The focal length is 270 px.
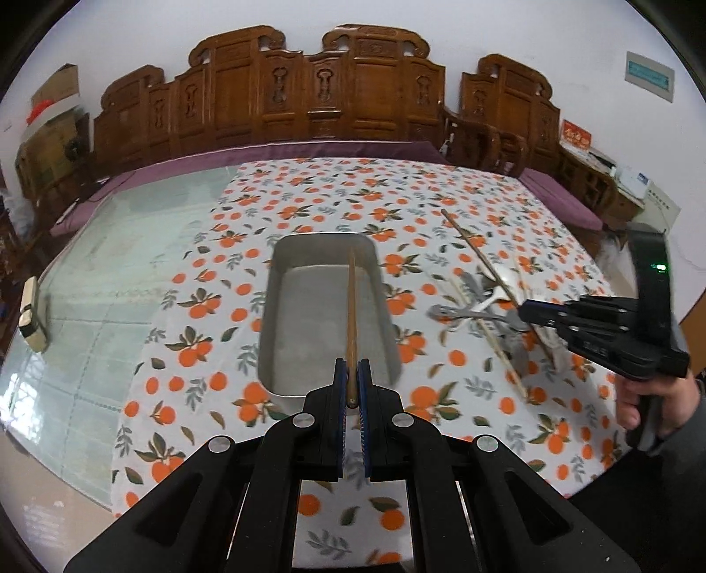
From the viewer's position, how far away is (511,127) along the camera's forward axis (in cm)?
110.1

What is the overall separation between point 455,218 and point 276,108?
1108 millimetres

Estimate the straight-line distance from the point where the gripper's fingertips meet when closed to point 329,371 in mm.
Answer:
147

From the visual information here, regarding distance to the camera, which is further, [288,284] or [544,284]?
[544,284]

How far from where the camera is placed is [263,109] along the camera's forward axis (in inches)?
40.73

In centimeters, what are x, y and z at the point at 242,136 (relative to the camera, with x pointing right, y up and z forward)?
(-55.4, 82.0, 109.7)

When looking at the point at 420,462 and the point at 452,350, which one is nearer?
the point at 420,462

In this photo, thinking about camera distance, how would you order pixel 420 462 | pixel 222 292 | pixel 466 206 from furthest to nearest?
pixel 466 206
pixel 222 292
pixel 420 462

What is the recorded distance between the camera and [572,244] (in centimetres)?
48.7

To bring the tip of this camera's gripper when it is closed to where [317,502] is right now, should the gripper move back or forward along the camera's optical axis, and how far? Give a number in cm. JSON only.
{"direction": "forward", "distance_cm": 5.3}

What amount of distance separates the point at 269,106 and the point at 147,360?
1.289 metres

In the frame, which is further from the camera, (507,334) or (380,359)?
(507,334)

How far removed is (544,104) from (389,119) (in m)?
1.002

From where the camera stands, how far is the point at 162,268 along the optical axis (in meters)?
0.366

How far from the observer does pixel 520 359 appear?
28.4 centimetres

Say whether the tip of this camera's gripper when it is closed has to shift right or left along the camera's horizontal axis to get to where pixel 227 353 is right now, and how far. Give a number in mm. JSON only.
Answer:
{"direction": "left", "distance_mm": 139}

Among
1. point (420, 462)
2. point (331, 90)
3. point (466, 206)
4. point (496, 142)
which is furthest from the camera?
point (331, 90)

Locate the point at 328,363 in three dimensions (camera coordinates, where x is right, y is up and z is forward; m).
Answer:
(-0.025, -0.066, 0.275)

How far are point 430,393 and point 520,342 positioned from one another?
151 mm

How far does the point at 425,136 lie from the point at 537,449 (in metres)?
1.381

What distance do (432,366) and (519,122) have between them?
159.8 centimetres

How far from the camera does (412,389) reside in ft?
0.857

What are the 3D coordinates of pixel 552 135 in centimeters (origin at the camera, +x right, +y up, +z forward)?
(121.5, 100.2, 108.1)

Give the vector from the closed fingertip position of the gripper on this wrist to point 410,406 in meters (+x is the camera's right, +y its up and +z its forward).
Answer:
(0.057, -0.070, 0.118)

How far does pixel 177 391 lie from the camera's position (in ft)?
0.780

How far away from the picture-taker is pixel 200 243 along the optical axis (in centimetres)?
40.2

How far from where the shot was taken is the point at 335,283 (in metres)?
0.350
